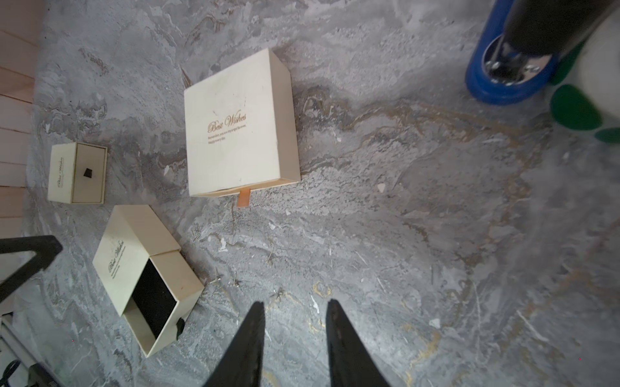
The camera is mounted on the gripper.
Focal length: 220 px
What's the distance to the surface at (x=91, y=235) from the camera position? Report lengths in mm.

335

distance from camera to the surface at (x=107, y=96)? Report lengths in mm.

336

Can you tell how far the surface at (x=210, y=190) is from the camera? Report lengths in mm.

182

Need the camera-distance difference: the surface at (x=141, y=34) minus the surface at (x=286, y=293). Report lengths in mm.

117

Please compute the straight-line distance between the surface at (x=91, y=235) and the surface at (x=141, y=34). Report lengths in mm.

290

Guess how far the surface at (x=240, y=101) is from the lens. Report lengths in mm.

173

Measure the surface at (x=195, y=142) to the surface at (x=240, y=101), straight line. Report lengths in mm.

55

